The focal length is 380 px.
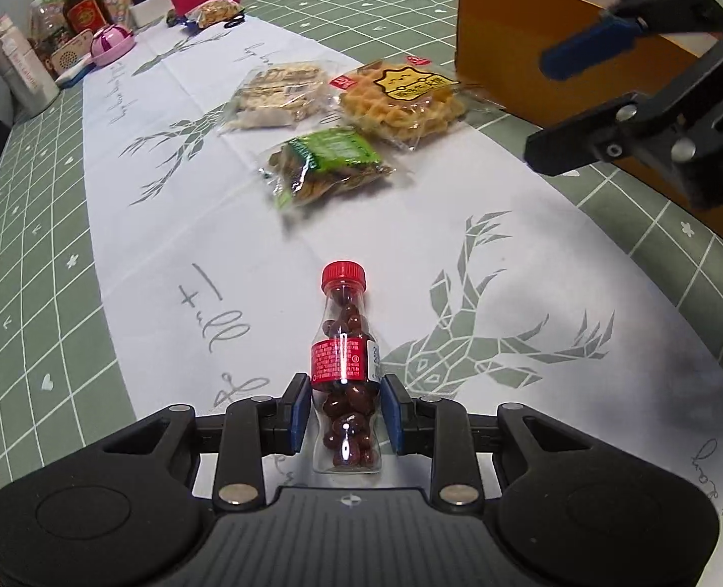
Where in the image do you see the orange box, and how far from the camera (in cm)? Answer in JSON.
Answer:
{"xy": [515, 45], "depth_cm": 21.1}

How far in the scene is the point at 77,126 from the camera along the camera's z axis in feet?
1.219

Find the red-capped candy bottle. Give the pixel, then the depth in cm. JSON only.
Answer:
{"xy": [344, 362], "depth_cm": 14.5}

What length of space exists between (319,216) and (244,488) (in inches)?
7.48

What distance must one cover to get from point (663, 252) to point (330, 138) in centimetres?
24.2

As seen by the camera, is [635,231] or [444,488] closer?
[444,488]

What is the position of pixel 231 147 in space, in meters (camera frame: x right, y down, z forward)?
(-0.105, -0.119, 0.277)

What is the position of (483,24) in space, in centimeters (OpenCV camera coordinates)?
(9.0, -19.5, 21.1)

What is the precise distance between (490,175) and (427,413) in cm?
18.2

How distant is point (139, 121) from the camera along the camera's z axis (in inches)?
13.10

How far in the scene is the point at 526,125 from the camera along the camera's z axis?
25.7 cm

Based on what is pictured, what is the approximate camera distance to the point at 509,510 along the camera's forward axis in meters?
0.052

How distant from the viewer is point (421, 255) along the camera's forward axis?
21.0 cm

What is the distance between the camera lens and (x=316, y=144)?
0.750 ft

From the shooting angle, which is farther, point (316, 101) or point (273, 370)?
point (316, 101)

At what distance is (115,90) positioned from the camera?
40.0 centimetres

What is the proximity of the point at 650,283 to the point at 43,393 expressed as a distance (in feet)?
1.371

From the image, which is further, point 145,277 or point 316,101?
point 316,101

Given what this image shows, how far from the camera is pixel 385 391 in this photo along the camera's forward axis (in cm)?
13.5
